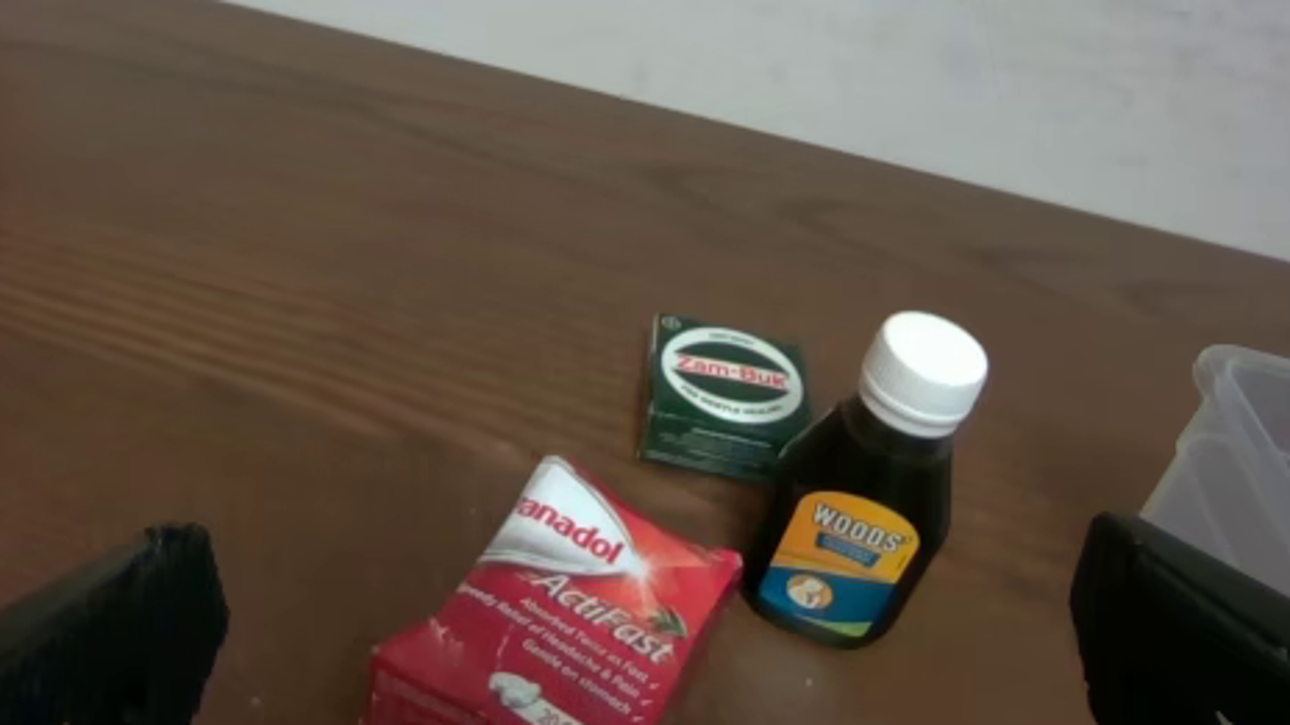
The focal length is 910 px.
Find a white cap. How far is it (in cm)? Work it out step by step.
Position in the image: (927, 368)
Opposite edges: (871, 349), (975, 401)
Apparent size = sqrt((975 - 871)^2 + (401 - 349)^2) = 116 px
True size ≈ 2.9 cm
Depth = focal length * true size / apparent size = 910 * 2.9 / 116 = 22.8 cm
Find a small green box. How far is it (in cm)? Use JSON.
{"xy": [727, 406], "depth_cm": 33.4}
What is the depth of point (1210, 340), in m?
0.50
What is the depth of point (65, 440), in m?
0.30
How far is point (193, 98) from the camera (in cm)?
50.8
